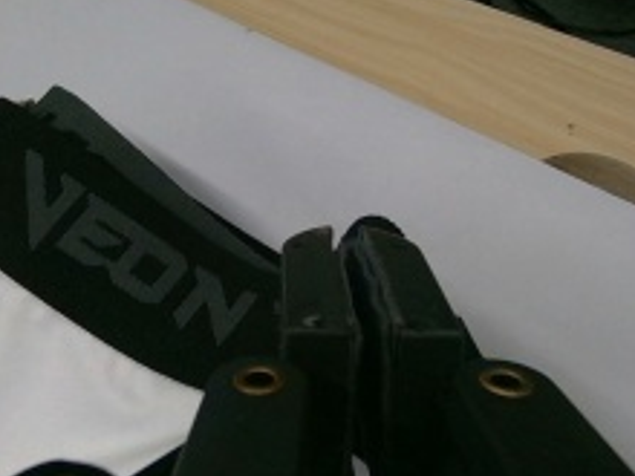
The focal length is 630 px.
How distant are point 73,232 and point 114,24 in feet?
0.52

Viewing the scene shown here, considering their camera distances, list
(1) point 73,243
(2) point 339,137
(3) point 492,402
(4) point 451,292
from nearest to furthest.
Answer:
(3) point 492,402 < (1) point 73,243 < (4) point 451,292 < (2) point 339,137

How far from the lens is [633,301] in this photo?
177 millimetres

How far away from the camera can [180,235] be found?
156 millimetres

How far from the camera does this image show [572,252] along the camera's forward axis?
18.8cm

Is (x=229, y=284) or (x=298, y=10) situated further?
(x=298, y=10)

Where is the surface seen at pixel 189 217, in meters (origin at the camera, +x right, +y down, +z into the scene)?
(-0.033, -0.005, 0.160)

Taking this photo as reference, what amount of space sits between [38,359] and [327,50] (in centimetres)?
18.7

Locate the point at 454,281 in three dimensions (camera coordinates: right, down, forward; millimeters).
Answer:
(39, 12, 184)

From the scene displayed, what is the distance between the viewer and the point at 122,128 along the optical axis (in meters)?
0.23

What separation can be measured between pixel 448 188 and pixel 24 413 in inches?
5.59

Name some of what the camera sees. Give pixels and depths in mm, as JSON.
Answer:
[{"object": "black waistband", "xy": [105, 246], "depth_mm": 151}]

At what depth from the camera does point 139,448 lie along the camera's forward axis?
15.5 centimetres

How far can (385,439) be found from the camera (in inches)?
3.07

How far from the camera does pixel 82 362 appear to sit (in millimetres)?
170

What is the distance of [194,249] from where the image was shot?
156mm

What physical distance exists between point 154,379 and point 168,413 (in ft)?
0.04

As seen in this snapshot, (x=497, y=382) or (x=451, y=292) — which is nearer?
(x=497, y=382)
